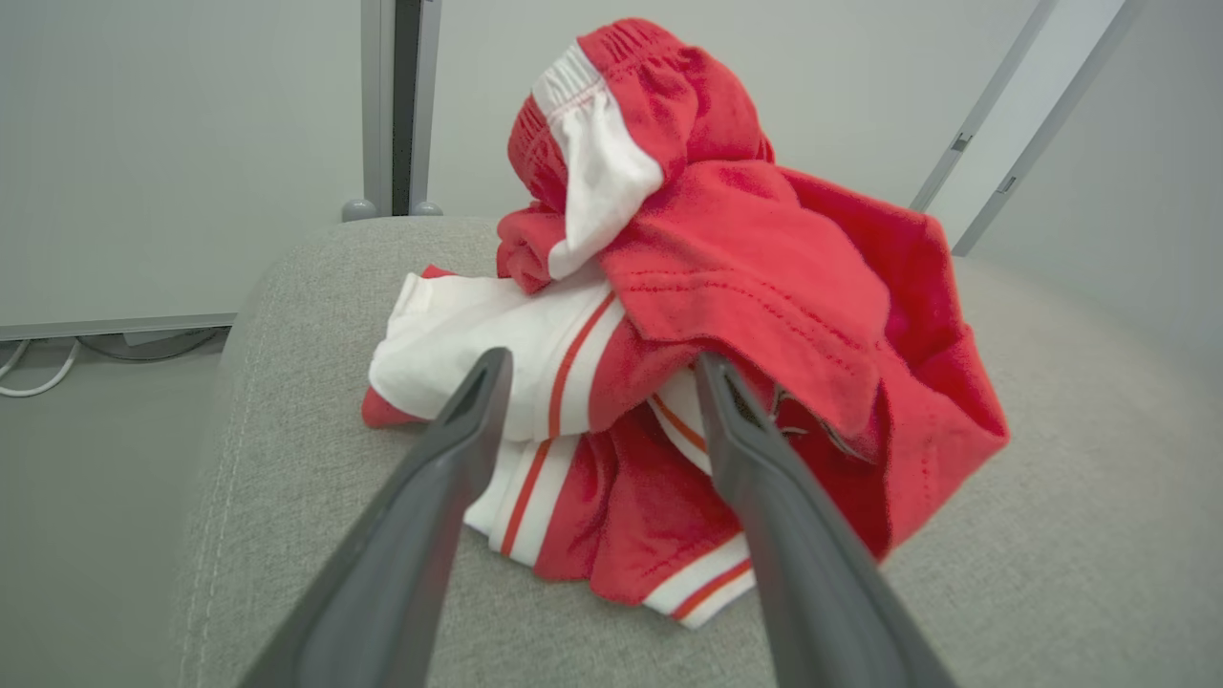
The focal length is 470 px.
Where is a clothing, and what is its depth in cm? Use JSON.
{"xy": [668, 314], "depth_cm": 10.6}
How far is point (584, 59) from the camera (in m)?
0.129
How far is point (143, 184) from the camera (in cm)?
46.3
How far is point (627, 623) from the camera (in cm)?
14.2
